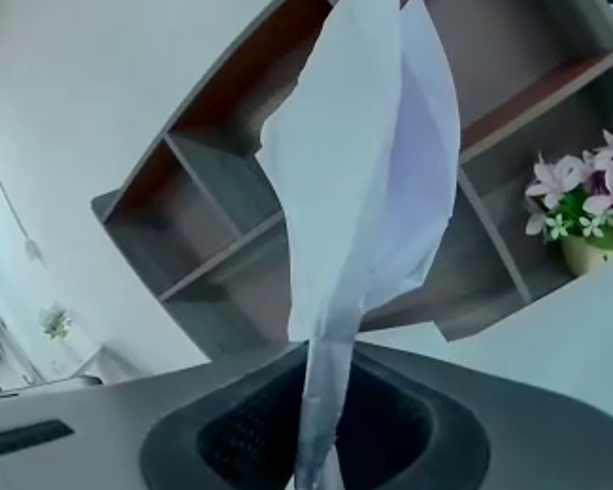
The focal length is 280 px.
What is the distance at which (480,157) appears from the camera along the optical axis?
36.4cm

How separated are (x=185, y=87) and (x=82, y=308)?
1.187 meters

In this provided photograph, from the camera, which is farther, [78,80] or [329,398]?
[78,80]

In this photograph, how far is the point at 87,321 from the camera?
3.871 ft

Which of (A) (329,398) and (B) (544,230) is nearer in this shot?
(A) (329,398)

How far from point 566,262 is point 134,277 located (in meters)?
1.052

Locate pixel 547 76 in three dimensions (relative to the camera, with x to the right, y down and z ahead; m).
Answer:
(0.333, -0.224, 0.270)

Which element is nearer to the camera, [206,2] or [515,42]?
[515,42]

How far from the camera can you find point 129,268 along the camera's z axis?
0.825 metres

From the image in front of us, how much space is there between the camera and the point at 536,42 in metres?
0.266

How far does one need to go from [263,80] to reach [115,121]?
42.7 centimetres

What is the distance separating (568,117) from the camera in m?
0.290

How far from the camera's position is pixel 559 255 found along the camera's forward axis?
1.189 feet

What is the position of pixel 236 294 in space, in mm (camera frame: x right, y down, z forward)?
(-169, 123, 691)

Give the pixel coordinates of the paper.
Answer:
[359, 140]

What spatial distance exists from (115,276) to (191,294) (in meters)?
0.422

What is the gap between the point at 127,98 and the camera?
0.552m

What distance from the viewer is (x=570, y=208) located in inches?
10.19
